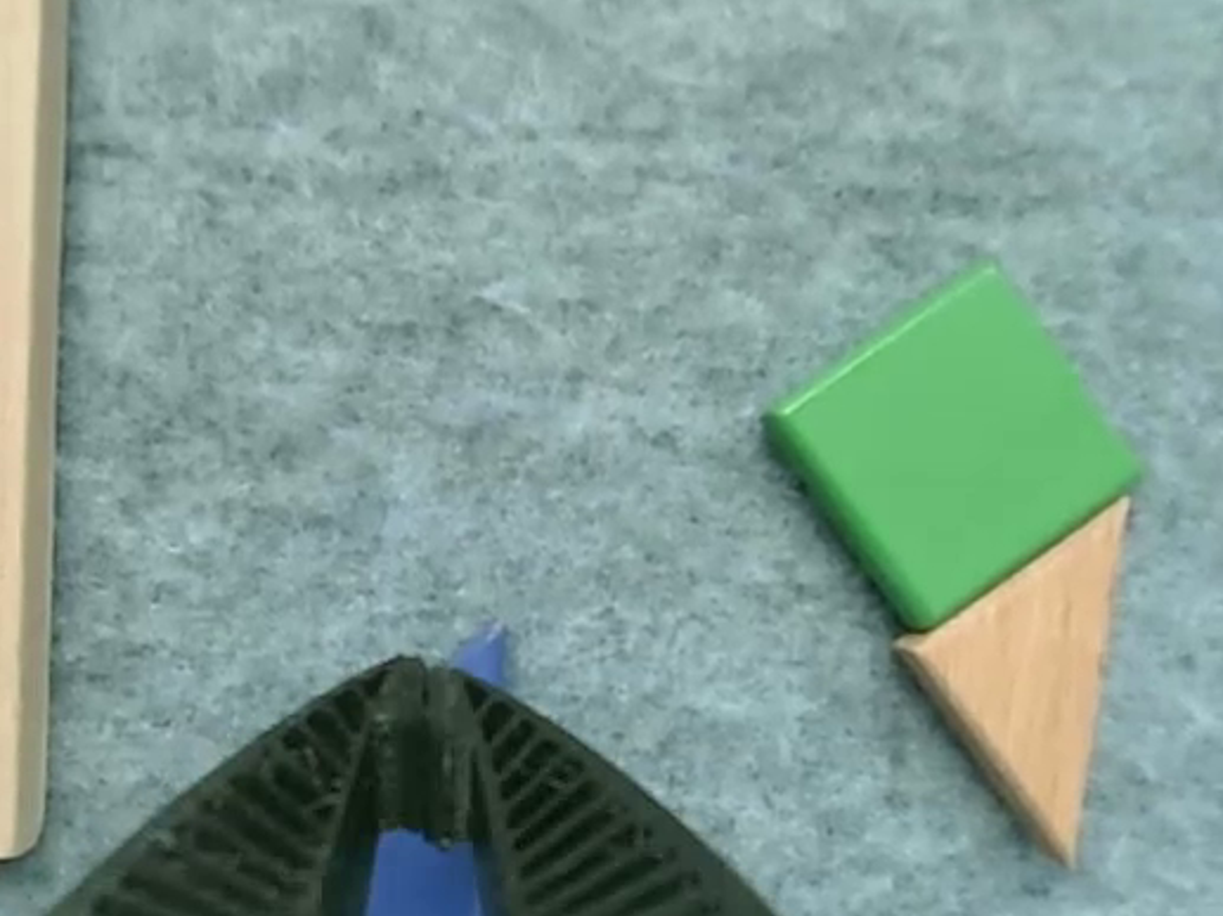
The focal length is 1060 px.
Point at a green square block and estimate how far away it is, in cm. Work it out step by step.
Position in the image: (954, 446)
Edges: (840, 529), (1068, 364)
Size in pixels = sqrt((1068 - 840)^2 + (529 - 364)^2) = 281 px
Actual size: about 3.6 cm
Depth = focal length * actual size / size in pixels = 1060 * 3.6 / 281 = 13.6 cm
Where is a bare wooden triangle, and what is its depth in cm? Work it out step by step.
Position in the image: (1011, 666)
Edges: (901, 651), (1100, 681)
Size in pixels = sqrt((1100 - 901)^2 + (681 - 651)^2) = 201 px
Actual size: about 2.5 cm
Depth = focal length * actual size / size in pixels = 1060 * 2.5 / 201 = 13.2 cm
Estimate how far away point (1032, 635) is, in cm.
13.6
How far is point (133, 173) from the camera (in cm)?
14.6
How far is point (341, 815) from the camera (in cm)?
9.7
